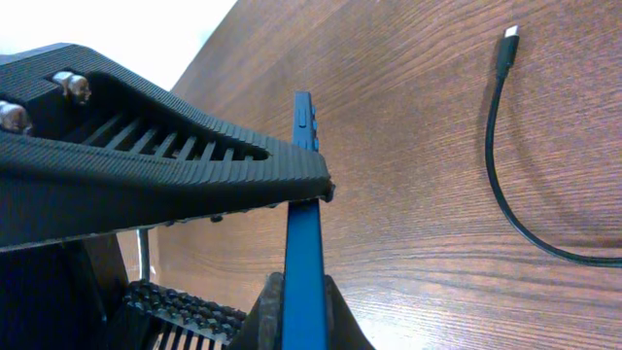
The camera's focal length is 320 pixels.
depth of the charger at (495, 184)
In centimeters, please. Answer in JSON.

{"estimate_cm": 20.3}

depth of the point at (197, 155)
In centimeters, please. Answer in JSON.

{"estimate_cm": 8.0}

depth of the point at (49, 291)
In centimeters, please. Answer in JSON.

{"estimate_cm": 9.7}

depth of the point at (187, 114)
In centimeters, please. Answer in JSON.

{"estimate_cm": 8.0}

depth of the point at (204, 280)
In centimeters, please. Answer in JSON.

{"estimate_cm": 58.5}

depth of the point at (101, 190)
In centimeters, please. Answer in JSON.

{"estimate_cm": 5.1}

